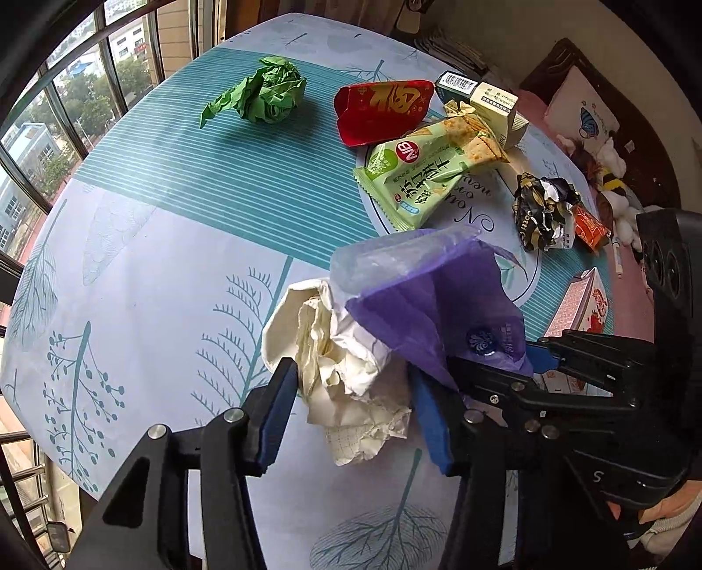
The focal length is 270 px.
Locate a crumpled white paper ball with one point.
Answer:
(347, 364)

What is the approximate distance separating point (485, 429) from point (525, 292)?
18.2 cm

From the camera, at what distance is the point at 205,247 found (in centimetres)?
14.3

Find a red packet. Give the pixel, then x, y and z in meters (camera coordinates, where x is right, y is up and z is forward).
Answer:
(382, 110), at (0.026, 0.147, 0.176)

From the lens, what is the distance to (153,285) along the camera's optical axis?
0.422 feet

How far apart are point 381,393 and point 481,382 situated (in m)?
0.050

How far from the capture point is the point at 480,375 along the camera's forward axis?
0.378ft

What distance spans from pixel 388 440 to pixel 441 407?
7.8 centimetres

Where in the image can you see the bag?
(443, 307)

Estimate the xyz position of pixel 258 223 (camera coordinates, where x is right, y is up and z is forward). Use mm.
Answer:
(-56, 45, 156)

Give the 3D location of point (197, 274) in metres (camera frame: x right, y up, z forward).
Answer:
(-0.088, 0.013, 0.138)

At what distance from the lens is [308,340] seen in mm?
121

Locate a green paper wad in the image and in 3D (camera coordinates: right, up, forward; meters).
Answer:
(263, 94), at (-0.059, 0.137, 0.139)

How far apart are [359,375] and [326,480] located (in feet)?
0.268

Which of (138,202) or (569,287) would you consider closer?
(138,202)

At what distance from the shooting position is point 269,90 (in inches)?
5.43

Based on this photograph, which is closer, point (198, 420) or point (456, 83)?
point (198, 420)

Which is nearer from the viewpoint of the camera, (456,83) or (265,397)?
(265,397)

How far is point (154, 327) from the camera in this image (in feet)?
0.406

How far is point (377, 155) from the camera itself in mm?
169

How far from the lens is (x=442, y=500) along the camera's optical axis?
0.140 meters

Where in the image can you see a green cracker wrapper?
(421, 171)

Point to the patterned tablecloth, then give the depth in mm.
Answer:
(154,285), 129 mm
